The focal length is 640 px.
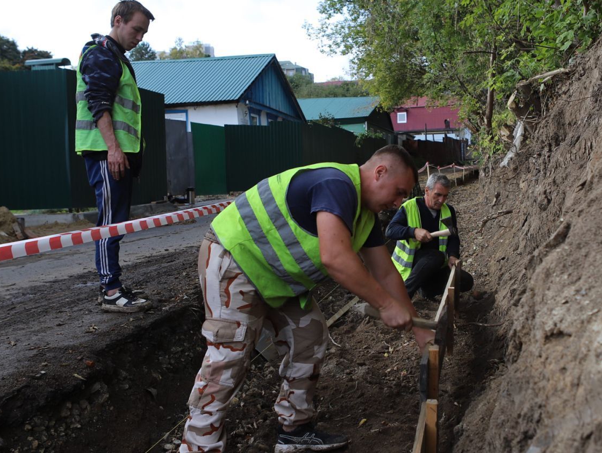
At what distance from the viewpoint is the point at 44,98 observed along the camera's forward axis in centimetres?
1083

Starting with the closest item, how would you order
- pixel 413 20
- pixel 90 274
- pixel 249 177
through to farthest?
1. pixel 90 274
2. pixel 413 20
3. pixel 249 177

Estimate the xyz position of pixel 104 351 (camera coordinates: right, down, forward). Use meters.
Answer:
(-1.14, 0.72, 3.73)

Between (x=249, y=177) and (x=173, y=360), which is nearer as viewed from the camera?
(x=173, y=360)

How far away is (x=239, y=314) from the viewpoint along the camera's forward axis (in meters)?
2.92

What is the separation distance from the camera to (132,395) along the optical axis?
3694 mm

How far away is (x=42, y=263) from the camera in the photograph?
701 centimetres

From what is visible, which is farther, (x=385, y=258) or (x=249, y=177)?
(x=249, y=177)

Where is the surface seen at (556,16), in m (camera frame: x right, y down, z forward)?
(1.98, -1.63, 4.96)

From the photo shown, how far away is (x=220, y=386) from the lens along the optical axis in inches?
114

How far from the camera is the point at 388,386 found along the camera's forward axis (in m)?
3.99

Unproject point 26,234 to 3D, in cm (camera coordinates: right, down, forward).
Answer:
(-391, 11, 923)

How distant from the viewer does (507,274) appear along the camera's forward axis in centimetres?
461

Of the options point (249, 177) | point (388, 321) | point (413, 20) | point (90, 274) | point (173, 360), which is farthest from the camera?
point (249, 177)

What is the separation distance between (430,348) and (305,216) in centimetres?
80

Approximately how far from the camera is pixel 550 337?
2.13 metres

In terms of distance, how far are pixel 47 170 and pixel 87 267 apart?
4941 mm

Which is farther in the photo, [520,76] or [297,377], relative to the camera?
[520,76]

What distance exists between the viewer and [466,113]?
12.9 m

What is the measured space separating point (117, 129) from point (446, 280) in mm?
3034

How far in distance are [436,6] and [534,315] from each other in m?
8.98

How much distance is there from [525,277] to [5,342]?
300cm

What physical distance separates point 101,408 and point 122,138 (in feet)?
5.81
